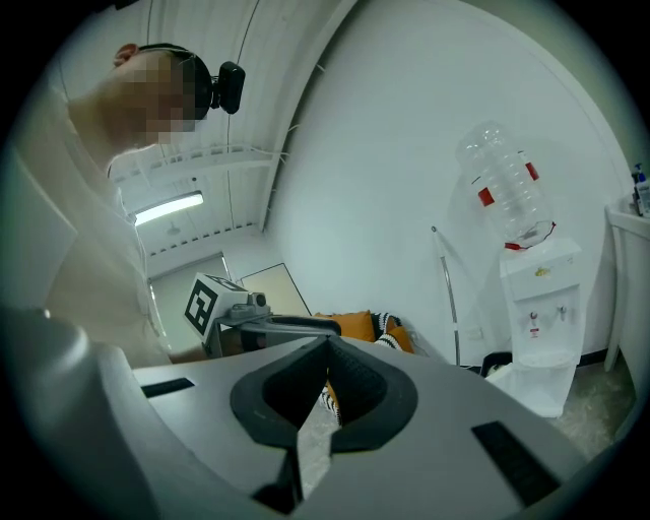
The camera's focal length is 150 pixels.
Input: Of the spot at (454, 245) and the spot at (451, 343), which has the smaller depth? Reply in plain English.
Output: Of the spot at (454, 245) and the spot at (451, 343), the lower depth value goes to the spot at (454, 245).
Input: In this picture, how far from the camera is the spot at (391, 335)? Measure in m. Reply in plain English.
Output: The spot at (391, 335) lies at roughly 0.96 m from the camera.
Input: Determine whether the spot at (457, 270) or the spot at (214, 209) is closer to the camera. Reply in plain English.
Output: Checking the spot at (457, 270) against the spot at (214, 209), the one with less depth is the spot at (457, 270).
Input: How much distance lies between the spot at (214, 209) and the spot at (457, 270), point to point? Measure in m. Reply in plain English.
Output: The spot at (214, 209) and the spot at (457, 270) are 3.21 m apart.
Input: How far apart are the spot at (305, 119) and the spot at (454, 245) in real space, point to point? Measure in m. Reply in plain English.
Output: distance from the spot at (305, 119) to the spot at (454, 245) is roughly 1.76 m
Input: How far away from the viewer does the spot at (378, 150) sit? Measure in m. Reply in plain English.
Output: The spot at (378, 150) lies at roughly 0.85 m from the camera.
